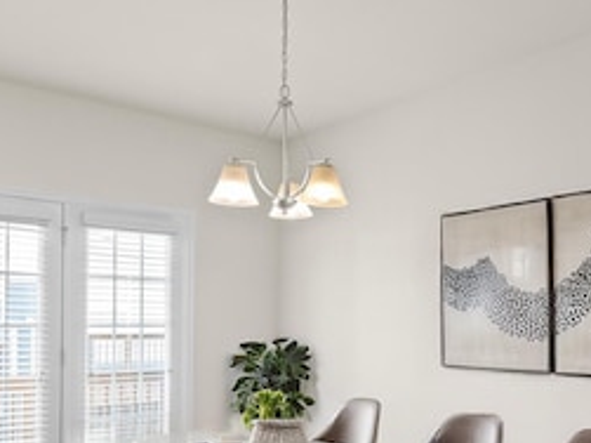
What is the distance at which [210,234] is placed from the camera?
5.43 meters

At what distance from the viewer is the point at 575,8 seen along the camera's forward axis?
3307 millimetres

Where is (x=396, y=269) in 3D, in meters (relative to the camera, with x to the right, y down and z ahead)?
(0.67, 0.32, 4.58)

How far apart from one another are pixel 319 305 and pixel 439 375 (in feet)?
4.37

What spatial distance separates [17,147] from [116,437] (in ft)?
6.44

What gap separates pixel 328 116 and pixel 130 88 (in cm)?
129

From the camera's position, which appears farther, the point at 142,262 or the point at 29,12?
the point at 142,262

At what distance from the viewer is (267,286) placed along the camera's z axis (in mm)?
5667

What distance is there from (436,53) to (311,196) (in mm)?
1571

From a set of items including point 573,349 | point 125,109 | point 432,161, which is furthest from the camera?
point 125,109

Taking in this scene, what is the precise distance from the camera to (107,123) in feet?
16.8

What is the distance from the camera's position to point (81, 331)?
4.89 meters

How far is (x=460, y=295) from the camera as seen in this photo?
13.3ft

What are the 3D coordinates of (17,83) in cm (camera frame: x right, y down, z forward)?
(-164, -79, 483)

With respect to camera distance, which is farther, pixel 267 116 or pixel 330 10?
pixel 267 116

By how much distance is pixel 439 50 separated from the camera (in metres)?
3.91

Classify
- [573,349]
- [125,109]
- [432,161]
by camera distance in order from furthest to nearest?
[125,109], [432,161], [573,349]

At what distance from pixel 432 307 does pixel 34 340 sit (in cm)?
251

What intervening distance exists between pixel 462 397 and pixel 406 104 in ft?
6.28

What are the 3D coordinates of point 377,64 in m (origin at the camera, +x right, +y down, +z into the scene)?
(0.49, -0.86, 4.16)

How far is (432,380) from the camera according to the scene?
4.20 meters

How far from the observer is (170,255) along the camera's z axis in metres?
5.30
